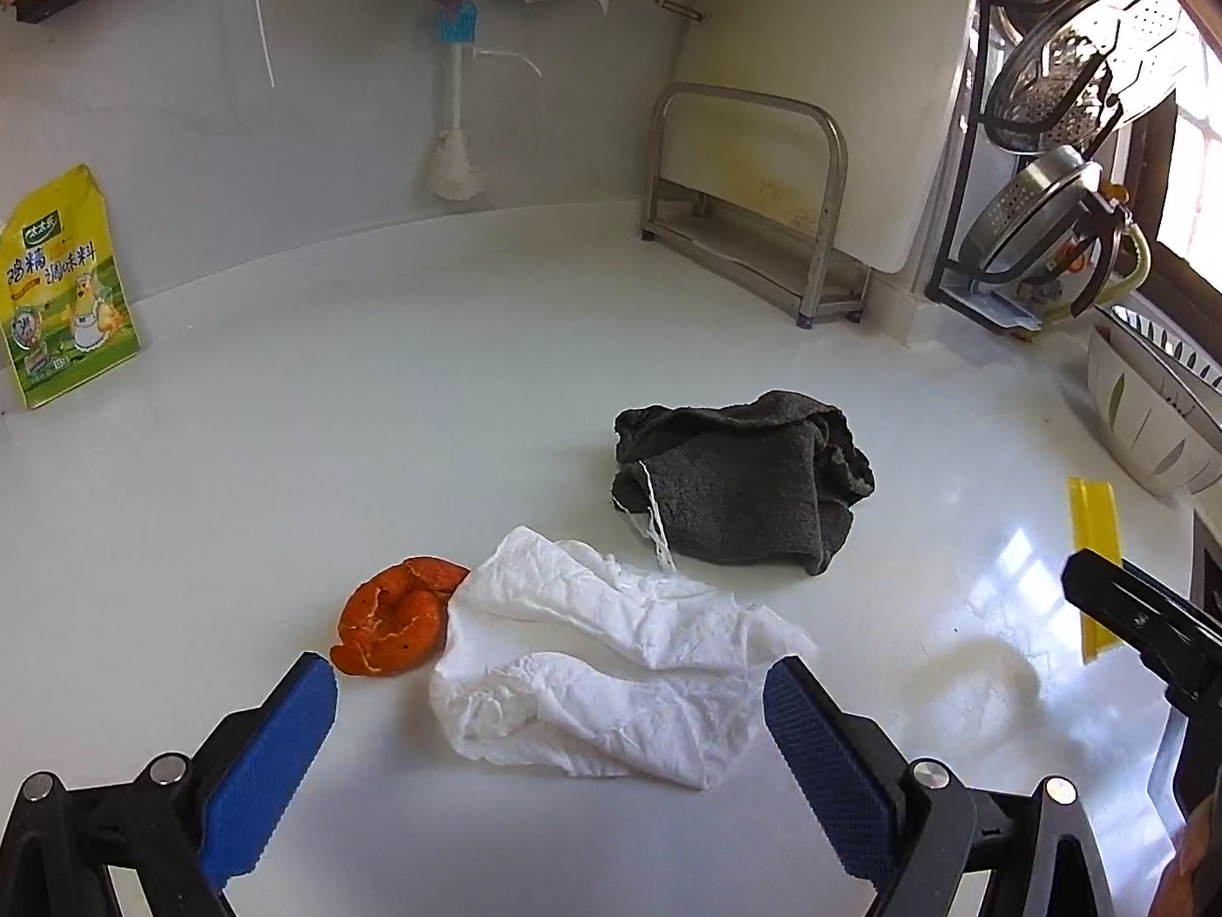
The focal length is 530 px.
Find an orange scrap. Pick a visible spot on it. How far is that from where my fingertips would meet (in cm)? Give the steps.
Where the fingertips would meet: pixel (550, 648), depth ≈ 13.1 cm
Orange scrap: pixel (393, 616), depth ≈ 15.4 cm
Ahead = object depth - fingertip depth = 15.4 - 13.1 = 2.3 cm
Right of the fingertips ≈ -4.7 cm
Down from the fingertips ≈ -0.3 cm
Straight-line distance = √(ahead² + right² + down²) = √(2.3² + (-4.7)² + (-0.3)²) = 5.2 cm
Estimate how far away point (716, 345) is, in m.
0.323
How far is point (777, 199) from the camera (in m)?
0.330
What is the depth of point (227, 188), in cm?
30.5
